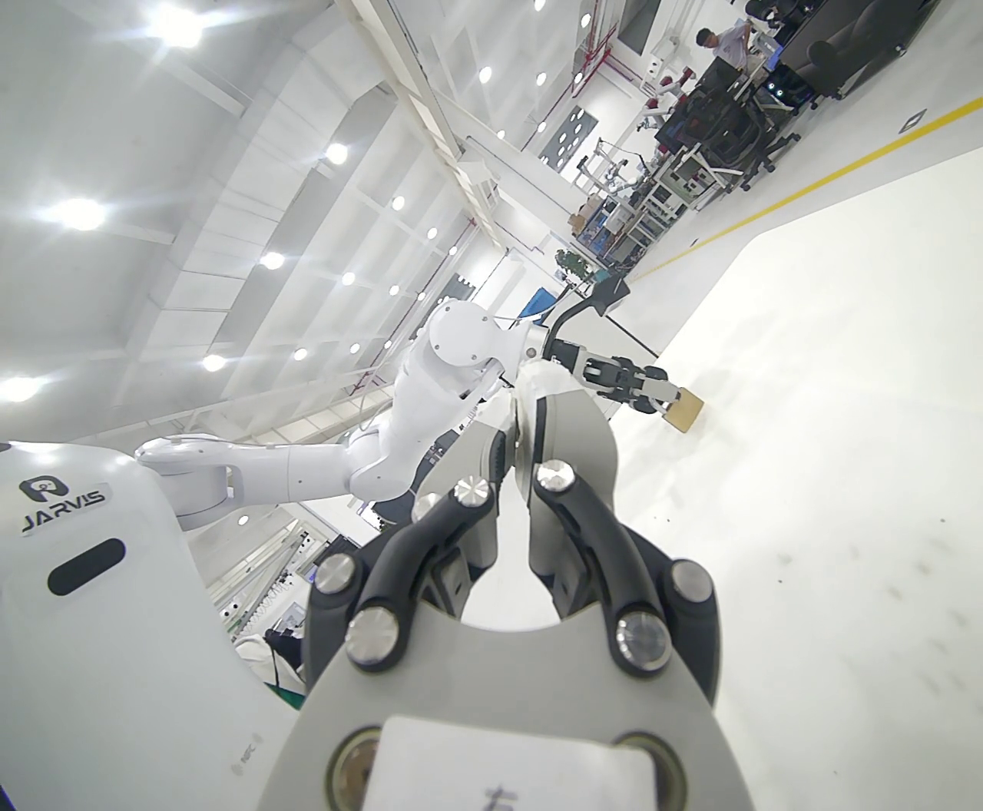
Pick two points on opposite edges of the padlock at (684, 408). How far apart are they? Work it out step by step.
True span: about 4.4 cm
Edge pixels: (672, 426), (694, 394)
Span in the image = sqrt((694 - 672)^2 + (426 - 394)^2) = 39 px
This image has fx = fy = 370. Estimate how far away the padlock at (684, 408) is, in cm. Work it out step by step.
Distance from the camera = focal length * true span / span in the image = 370 * 4.4 / 39 = 41.7 cm
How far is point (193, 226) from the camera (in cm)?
325.1
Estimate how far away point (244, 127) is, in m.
3.062
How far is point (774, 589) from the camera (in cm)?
21.0
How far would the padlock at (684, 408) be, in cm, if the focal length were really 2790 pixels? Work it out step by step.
Distance from the camera = focal length * true span / span in the image = 2790 * 4.4 / 39 = 314.8 cm
